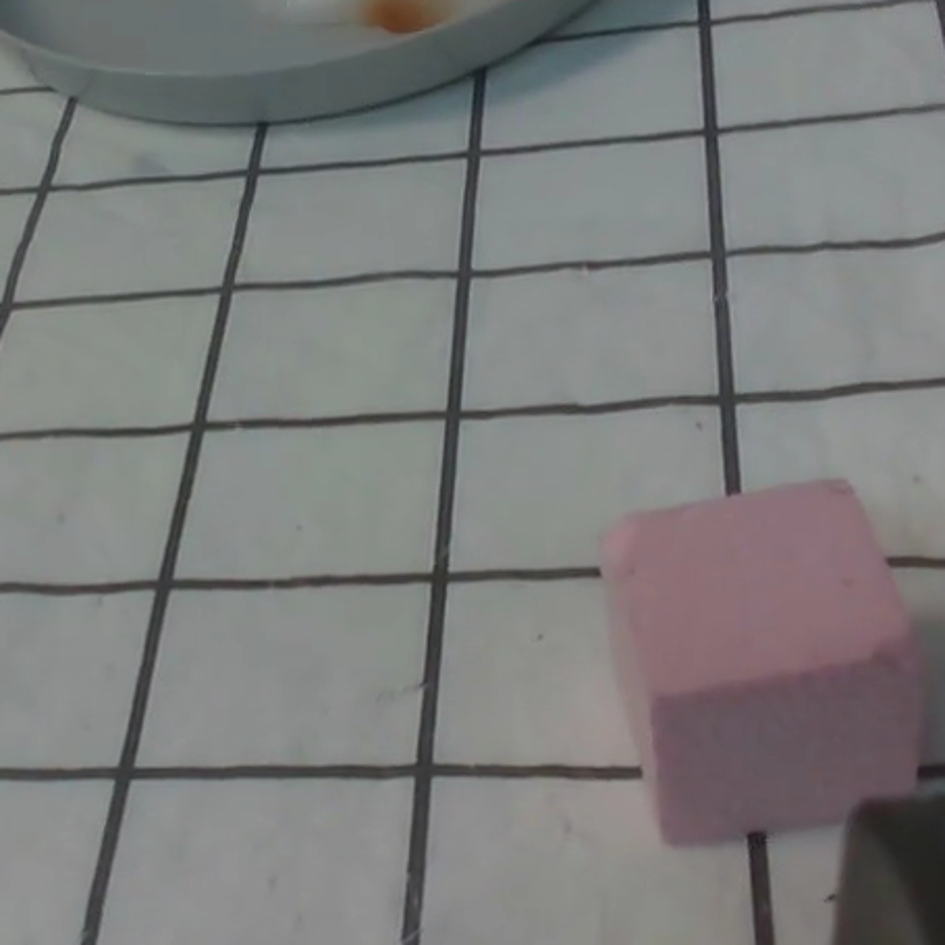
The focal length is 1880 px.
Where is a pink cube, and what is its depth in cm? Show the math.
Pixel: (765, 640)
Edges: (737, 497), (798, 828)
Span in pixels = √((798 − 737)² + (828 − 497)²) = 337 px
Physical span ≈ 4.7 cm
Distance = focal length × physical span / span in pixels = 1880 × 4.7 / 337 = 26.2 cm
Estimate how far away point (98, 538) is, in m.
0.340
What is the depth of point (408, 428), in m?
0.344
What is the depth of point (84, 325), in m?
0.384
